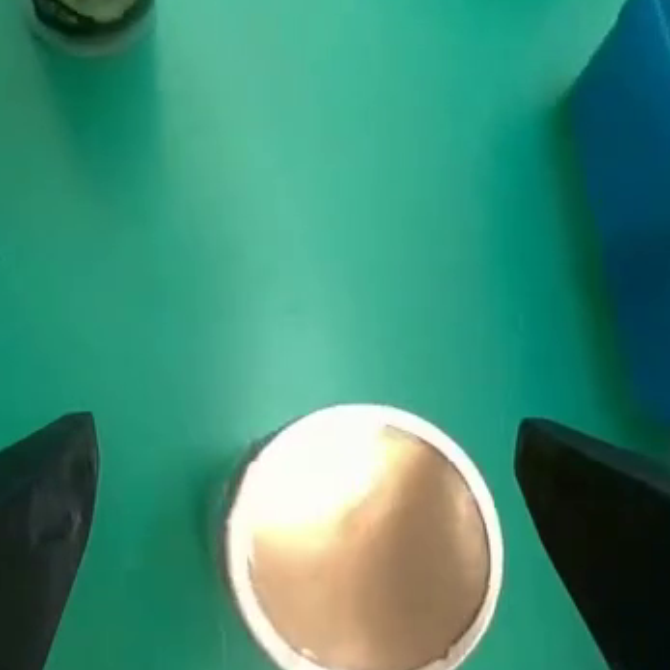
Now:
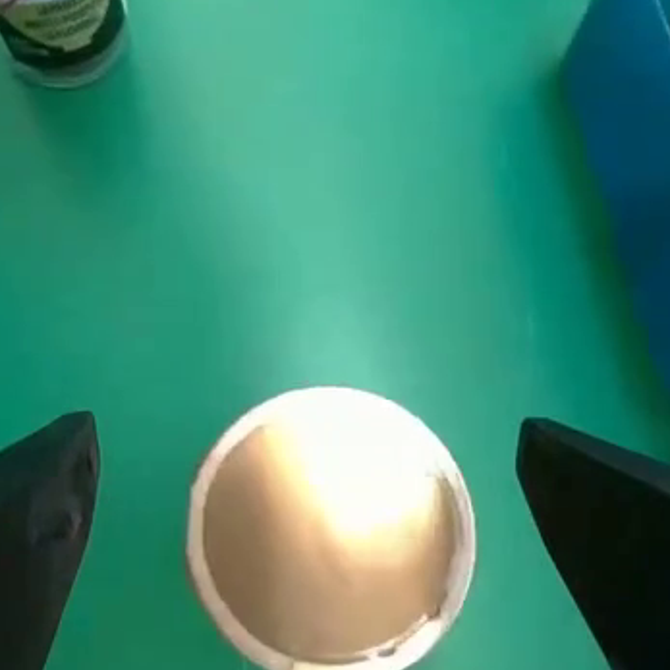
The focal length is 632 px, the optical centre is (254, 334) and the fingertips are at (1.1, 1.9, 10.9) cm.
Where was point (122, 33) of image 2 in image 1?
[150, 12]
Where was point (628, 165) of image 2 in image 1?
[626, 198]
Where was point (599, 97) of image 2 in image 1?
[604, 130]
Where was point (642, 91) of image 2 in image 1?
[648, 130]
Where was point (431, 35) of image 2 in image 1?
[448, 50]
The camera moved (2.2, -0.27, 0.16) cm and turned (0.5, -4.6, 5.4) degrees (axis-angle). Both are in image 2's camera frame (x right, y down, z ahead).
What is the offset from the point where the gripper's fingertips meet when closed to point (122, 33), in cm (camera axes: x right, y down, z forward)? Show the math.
Same point in image 1: (150, 12)
Lens distortion: small
With the camera's turn undone = (150, 12) rotated by (-0.5, 4.6, -5.4) degrees = (173, 31)
Shift in x = 173 - 122 = 51 px
Pixels from centre = 173 - 254 = -81 px
Depth = (focal length * move right - pixels from centre * move ahead) / shift = (632 * 2.2 - (-81) * 0.16) / 51 = (1390.4 - (-12.96)) / 51 = 1403.36 / 51 = 27.5 cm
Right of the camera = (x - centre x) * depth / focal length = (122 - 254) * 27.5 / 632 = -5.7 cm
Down from the camera = (y - centre y) * depth / focal length = (33 - 334) * 27.5 / 632 = -13.1 cm
From the fingertips = (right, down, depth) - fingertips = (-5.7, -13.1, 27.5) - (1.1, 1.9, 10.9) = (-6.8, -15.0, 16.6) cm
Between the fingers? no
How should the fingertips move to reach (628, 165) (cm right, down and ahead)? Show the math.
Same point in image 1: (626, 198)
Lens distortion: small
With the camera's turn undone = (626, 198) rotated by (-0.5, 4.6, -5.4) degrees = (682, 158)
Shift in x = 682 - 628 = 54 px
Pixels from centre = 682 - 254 = 428 px
Depth = (focal length * move right - pixels from centre * move ahead) / shift = (632 * 2.2 - 428 * 0.16) / 54 = (1390.4 - 68.48) / 54 = 1321.92 / 54 = 24.5 cm
Right of the camera ~ 14.7 cm
Down from the camera ~ -6.6 cm
From the fingertips = (right, down, depth) - fingertips = (14.7, -6.6, 24.5) - (1.1, 1.9, 10.9) = (13.6, -8.5, 13.6) cm
Between the fingers? no
